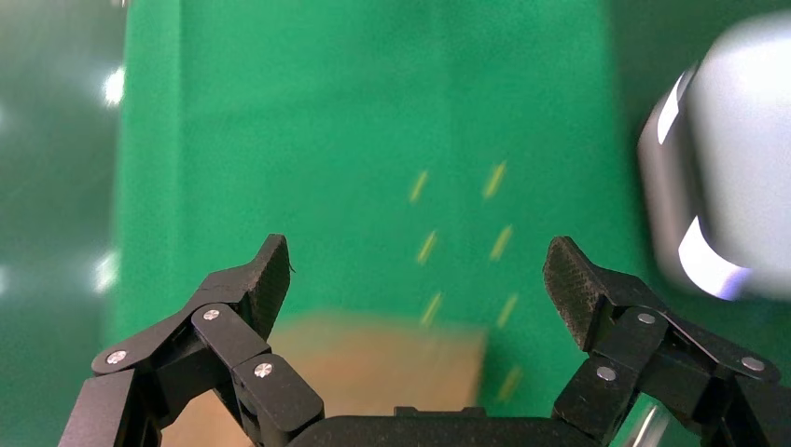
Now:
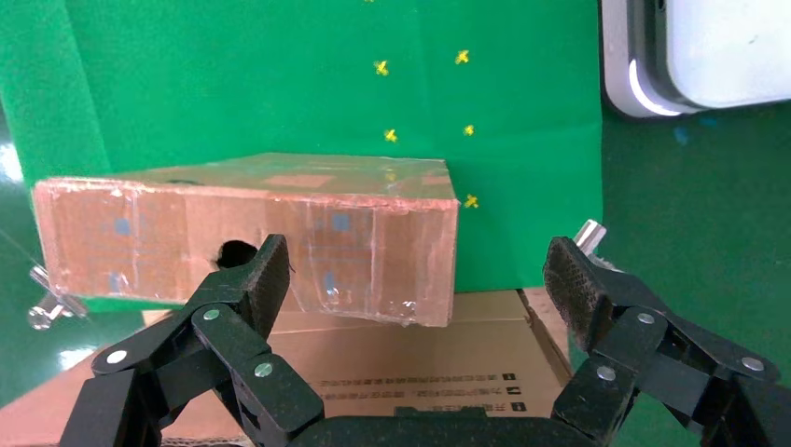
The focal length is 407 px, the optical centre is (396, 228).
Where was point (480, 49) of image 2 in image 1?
[525, 212]
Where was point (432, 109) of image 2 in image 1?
[479, 264]
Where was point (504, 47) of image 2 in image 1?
[547, 210]
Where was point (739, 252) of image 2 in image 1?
out of view
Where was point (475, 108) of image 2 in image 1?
[521, 265]
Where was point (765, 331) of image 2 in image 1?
out of view
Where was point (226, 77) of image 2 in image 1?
[299, 232]
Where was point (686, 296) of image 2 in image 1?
out of view
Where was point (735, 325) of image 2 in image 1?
out of view
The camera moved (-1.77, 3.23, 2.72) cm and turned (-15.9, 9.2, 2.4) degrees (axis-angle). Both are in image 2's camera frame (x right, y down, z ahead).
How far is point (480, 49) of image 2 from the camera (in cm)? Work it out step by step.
In image 1: (525, 212)
Lens distortion: small
With the camera's turn undone = (525, 212) rotated by (15.9, -9.2, -2.4) degrees = (457, 93)
Disparity in y = 93 − 49 = 44 px
Pixels from centre = 93 − 228 = -135 px
Depth = (focal length × move down − pixels from centre × move ahead) / disparity = (407 × 3.23 − (-135) × 2.72) / 44 = (1314.61 − (-367.2)) / 44 = 1681.81 / 44 = 38.2 cm
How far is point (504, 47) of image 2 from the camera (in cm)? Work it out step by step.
In image 1: (547, 210)
Lens distortion: small
With the camera's turn undone = (547, 210) rotated by (15.9, -9.2, -2.4) degrees = (479, 91)
Disparity in y = 91 − 47 = 44 px
Pixels from centre = 91 − 228 = -137 px
Depth = (focal length × move down − pixels from centre × move ahead) / disparity = (407 × 3.23 − (-137) × 2.72) / 44 = (1314.61 − (-372.64)) / 44 = 1687.25 / 44 = 38.3 cm
